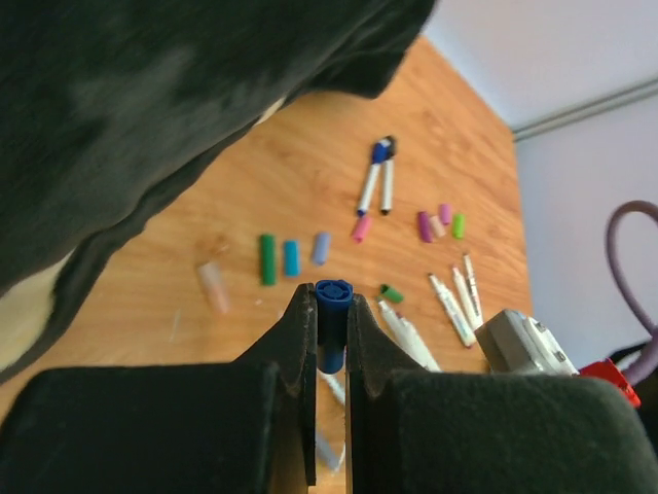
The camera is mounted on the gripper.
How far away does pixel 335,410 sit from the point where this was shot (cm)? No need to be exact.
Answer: 36cm.
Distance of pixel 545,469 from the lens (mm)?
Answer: 30mm.
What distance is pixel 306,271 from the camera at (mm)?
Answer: 367mm.
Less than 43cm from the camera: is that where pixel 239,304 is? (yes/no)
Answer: Yes.
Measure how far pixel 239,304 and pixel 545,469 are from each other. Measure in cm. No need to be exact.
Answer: 29cm.
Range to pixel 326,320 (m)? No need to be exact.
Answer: 0.13m.
